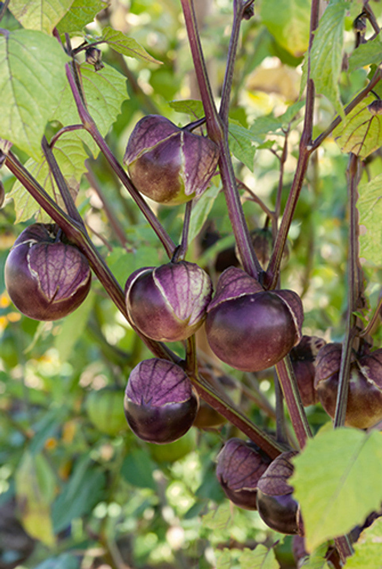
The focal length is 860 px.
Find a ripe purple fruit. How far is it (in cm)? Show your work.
Position in the image: (251, 322)
Edge pixels: (216, 290), (286, 353)
Size in the image = sqrt((286 - 216)^2 + (353 - 290)^2) = 94 px
Actual size: about 4.2 cm
Distance from the camera = focal length * actual size / size in the image = 860 * 4.2 / 94 = 38.4 cm
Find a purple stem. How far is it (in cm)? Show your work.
Position in the image: (119, 167)
Edge pixels: (65, 65), (172, 256)
Size in the image = sqrt((172 - 65)^2 + (256 - 65)^2) = 219 px
Actual size: about 10.5 cm
Distance from the camera = focal length * actual size / size in the image = 860 * 10.5 / 219 = 41.2 cm
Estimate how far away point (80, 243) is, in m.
0.42
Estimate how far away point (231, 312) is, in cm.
37.9
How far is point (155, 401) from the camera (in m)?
0.41
